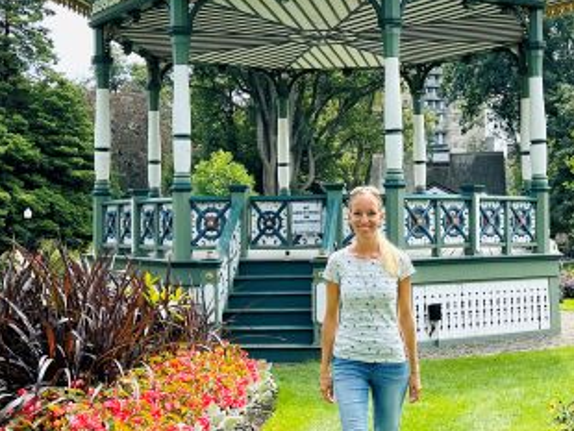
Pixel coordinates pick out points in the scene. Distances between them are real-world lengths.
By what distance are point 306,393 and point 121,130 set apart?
31.0 m

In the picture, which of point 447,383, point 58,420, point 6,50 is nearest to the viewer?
point 58,420

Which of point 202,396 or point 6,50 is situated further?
point 6,50

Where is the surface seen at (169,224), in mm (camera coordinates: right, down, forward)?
(-1574, 115, 11190)

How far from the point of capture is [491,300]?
431 inches

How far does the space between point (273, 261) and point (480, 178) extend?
3901cm

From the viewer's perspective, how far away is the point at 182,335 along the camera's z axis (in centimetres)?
735

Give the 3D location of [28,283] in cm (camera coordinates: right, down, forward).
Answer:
(-178, 47, 580)

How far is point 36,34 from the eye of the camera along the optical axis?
33266 millimetres

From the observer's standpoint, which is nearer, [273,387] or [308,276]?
[273,387]

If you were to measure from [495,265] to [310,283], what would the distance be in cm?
249

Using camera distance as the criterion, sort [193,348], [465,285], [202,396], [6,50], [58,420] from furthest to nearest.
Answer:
1. [6,50]
2. [465,285]
3. [193,348]
4. [202,396]
5. [58,420]

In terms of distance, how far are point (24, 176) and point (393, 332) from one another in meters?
25.2

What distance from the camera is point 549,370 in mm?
9009

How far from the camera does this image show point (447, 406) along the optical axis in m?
7.41

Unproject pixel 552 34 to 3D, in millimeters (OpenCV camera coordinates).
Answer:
(12763, -8724, 38591)

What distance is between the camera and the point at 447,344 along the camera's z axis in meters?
10.5

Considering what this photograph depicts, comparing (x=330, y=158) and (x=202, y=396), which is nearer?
(x=202, y=396)

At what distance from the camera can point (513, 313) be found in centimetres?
1119

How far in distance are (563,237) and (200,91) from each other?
16124 millimetres

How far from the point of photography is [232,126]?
3326 cm

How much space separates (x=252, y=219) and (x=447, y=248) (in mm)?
2868

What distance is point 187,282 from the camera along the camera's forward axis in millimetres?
10300
